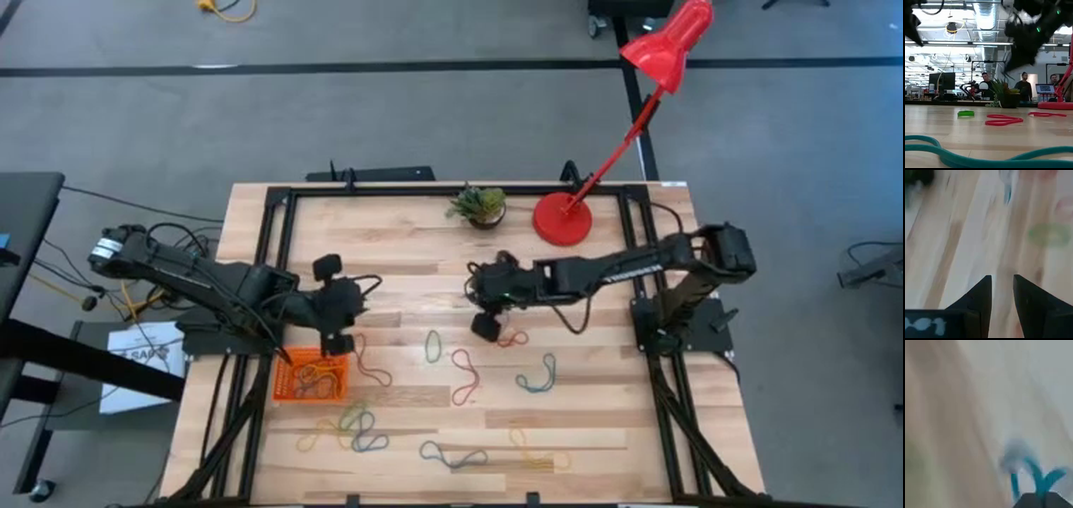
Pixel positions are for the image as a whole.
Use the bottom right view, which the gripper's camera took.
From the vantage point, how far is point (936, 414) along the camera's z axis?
0.253m

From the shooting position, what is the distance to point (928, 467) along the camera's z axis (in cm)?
23.5

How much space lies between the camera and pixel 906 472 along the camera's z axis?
234mm

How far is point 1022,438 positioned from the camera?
23.9cm

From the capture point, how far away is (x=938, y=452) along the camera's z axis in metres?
0.239

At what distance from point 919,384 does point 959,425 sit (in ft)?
0.152

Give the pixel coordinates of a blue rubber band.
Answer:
(1028,477)

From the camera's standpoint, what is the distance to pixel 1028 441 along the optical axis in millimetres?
238

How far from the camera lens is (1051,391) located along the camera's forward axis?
255 mm

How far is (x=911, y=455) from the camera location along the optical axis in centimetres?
24.0

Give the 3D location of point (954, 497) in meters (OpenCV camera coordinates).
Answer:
(-0.022, 0.046, 0.224)

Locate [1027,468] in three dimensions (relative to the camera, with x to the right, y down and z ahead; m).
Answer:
(0.025, 0.029, 0.229)
